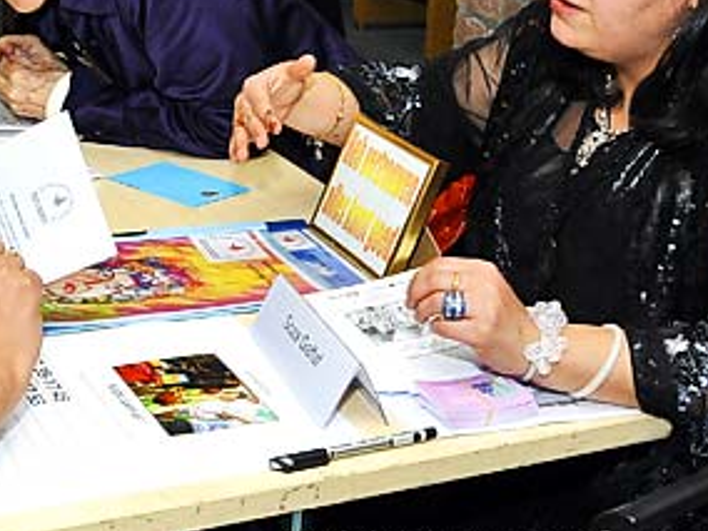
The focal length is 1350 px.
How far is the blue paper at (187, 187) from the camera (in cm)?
208.8
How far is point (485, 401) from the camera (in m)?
1.394
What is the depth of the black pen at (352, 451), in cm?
130.6
